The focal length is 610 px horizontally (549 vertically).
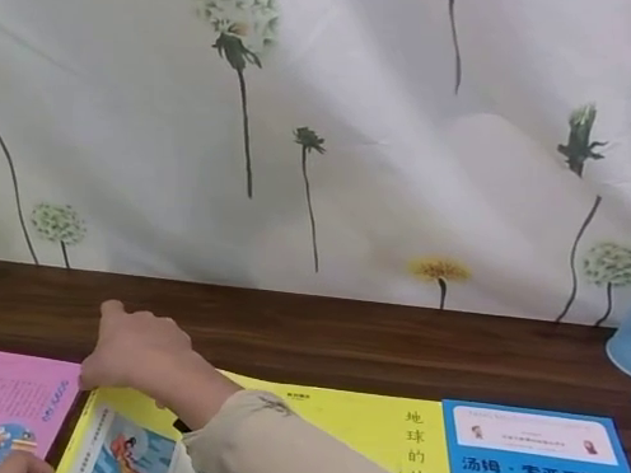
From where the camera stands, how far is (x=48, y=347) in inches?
23.45

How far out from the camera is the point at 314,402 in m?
0.592

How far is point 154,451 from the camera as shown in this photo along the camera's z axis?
0.482 metres

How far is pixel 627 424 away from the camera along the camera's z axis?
2.051 feet

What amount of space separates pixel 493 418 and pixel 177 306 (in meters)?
0.359

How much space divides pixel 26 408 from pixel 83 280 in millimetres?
226

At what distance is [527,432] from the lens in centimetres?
59.2

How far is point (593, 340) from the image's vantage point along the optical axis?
2.419 feet

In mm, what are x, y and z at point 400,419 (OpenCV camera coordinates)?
(80, 194, 586)

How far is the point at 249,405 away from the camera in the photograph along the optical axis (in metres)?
0.358

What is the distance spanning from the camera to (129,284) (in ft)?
2.394

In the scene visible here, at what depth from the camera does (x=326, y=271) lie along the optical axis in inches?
28.10

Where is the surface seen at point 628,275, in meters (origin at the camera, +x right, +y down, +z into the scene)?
(0.322, 0.049, 0.706)

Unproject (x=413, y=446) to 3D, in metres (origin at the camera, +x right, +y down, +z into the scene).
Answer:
(0.088, 0.213, 0.560)

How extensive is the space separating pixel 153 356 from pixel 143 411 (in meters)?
0.144
